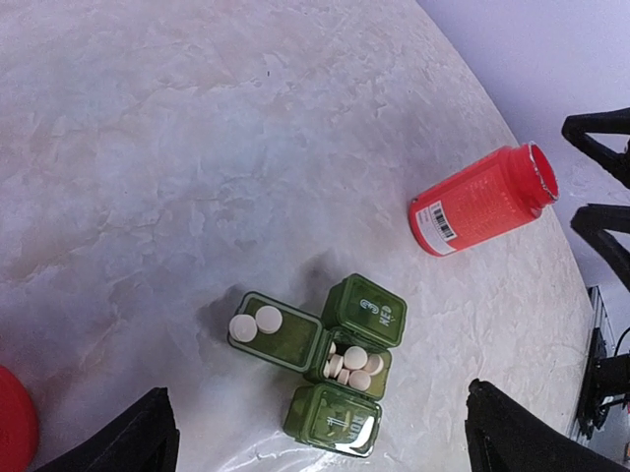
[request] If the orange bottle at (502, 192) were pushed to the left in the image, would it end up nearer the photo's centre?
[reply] yes
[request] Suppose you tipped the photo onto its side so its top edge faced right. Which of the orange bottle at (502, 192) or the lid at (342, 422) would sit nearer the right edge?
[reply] the orange bottle
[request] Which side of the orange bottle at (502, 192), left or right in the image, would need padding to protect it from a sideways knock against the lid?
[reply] left
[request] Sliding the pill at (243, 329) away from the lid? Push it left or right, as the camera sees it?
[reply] left
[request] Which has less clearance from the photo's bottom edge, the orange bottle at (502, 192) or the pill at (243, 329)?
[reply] the pill
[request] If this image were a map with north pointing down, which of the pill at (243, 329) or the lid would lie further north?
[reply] the lid
